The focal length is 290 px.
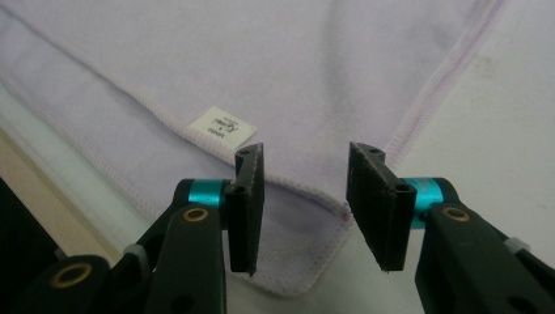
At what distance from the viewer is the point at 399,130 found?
148 millimetres

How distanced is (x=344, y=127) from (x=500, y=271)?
0.106 metres

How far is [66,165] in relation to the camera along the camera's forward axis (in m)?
0.139

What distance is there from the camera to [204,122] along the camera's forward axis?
153 mm

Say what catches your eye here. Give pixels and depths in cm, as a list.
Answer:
- small white label [223, 124]: 15.2 cm

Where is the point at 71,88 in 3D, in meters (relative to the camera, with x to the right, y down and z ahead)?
(-0.125, -0.041, 0.171)

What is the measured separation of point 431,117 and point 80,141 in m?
0.186

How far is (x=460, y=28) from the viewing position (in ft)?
0.658

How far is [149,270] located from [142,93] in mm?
132

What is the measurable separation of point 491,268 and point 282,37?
18.3cm

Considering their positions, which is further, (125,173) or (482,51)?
(482,51)

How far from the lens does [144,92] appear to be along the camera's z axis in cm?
16.7

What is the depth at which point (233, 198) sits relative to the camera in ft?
0.229

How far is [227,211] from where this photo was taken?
7.2 cm

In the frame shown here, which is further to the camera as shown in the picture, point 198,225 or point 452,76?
point 452,76

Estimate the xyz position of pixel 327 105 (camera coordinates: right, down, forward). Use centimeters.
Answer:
(2.8, -2.9, 15.9)

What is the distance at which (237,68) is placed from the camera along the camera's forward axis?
0.587 ft

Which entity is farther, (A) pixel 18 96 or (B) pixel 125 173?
(A) pixel 18 96
